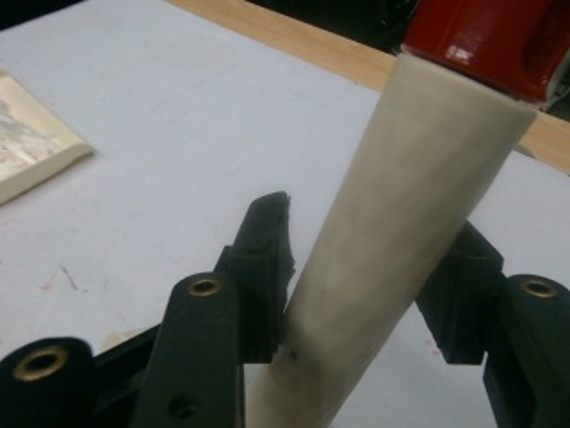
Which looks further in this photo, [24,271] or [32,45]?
[32,45]

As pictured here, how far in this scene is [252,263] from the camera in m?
0.075

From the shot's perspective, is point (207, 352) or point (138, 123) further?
point (138, 123)

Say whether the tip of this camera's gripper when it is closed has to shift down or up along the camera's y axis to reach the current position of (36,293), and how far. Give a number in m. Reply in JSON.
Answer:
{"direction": "down", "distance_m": 0.042}

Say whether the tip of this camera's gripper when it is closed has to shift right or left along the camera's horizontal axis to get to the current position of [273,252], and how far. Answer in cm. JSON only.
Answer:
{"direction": "left", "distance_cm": 2.0}

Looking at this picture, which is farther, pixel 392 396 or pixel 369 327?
pixel 392 396

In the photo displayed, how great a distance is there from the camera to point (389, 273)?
0.074 metres

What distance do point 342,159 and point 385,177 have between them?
24.1cm

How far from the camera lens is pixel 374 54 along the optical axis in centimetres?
43.9

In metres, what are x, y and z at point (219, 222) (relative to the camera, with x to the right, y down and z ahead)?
(-0.044, 0.005, 0.271)

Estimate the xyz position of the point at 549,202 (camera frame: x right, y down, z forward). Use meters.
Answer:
(0.189, -0.008, 0.261)

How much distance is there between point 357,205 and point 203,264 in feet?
0.630

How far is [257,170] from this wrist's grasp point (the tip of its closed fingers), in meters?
0.199

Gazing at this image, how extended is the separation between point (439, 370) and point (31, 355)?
0.191 m

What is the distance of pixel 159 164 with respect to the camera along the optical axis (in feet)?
1.031

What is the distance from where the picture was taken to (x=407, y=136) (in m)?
0.063

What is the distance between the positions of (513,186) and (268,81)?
0.792ft

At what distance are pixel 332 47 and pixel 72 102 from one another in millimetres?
282

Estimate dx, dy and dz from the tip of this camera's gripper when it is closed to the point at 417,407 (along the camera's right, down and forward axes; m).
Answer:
(0.048, 0.089, 0.075)

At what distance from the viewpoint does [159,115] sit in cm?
35.8

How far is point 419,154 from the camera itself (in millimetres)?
63

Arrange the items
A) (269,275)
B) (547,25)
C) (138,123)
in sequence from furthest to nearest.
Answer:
(138,123), (269,275), (547,25)

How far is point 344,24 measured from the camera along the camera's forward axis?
1432 mm

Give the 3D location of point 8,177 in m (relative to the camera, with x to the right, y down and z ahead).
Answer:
(-0.195, -0.026, 0.289)

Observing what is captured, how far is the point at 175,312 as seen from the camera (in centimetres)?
6.5

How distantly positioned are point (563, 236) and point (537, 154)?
106 millimetres

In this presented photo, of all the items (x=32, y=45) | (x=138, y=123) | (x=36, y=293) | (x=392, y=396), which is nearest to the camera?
(x=392, y=396)
